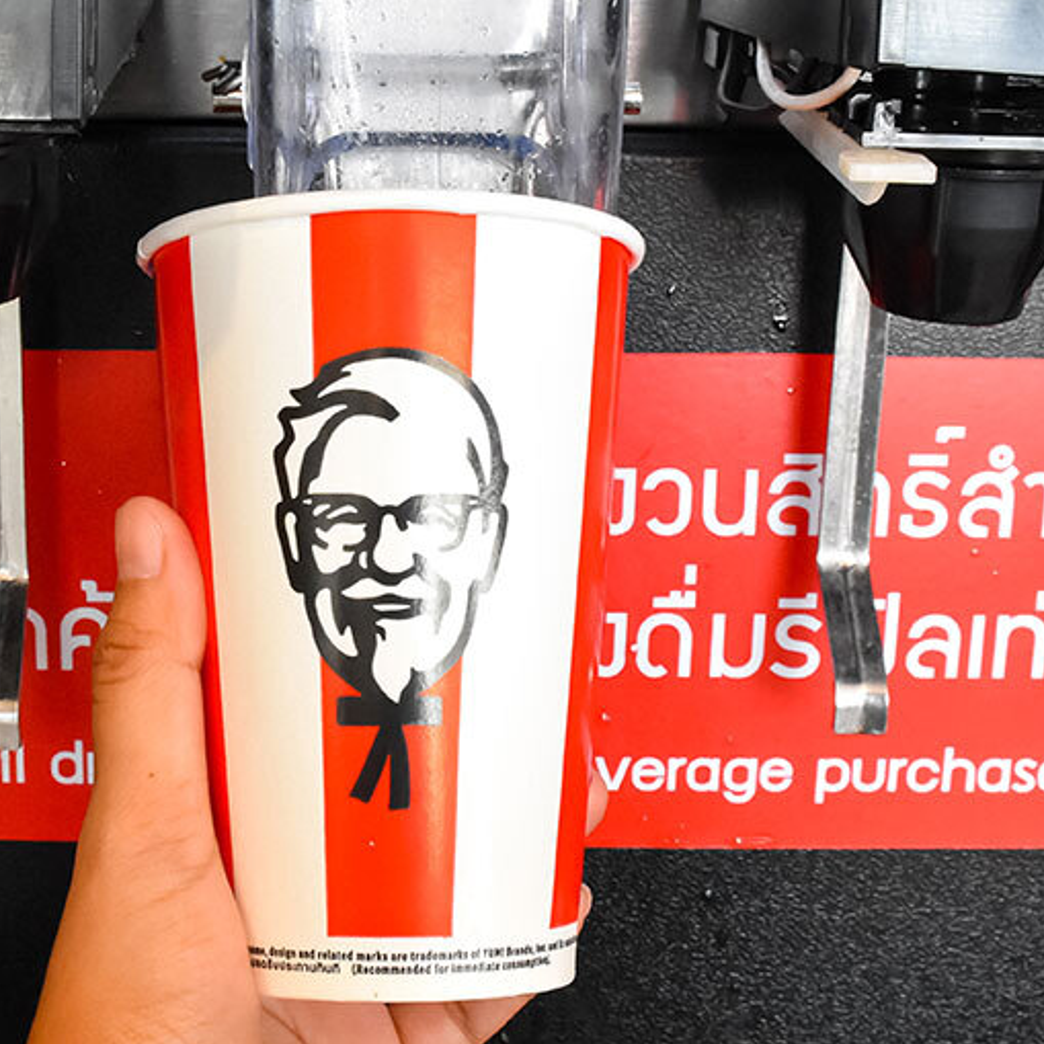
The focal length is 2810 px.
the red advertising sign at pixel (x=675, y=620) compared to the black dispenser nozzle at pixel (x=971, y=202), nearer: The black dispenser nozzle
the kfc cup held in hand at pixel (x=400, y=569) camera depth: 20.2 in
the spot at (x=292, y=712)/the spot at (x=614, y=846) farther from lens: The spot at (x=614, y=846)
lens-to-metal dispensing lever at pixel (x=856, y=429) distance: 24.0 in
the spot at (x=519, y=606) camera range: 20.6 in
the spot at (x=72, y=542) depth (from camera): 25.5 in
